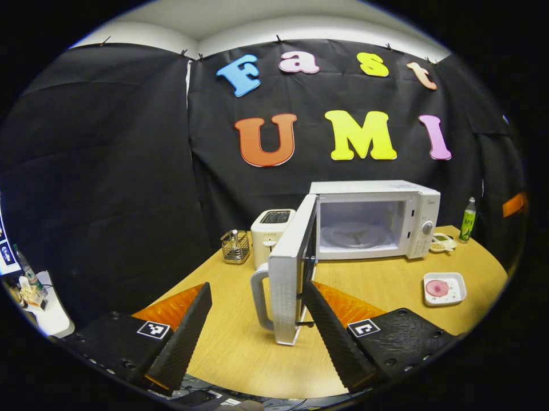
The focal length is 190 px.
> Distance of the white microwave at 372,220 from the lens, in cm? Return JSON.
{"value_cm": 62.7}
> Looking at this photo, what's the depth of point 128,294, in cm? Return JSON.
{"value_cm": 54.4}
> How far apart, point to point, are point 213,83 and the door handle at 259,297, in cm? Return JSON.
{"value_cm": 111.6}
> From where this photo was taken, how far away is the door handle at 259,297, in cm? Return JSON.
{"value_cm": 22.5}
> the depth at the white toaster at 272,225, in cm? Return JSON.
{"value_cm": 48.2}
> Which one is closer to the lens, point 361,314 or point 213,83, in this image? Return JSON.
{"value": "point 361,314"}
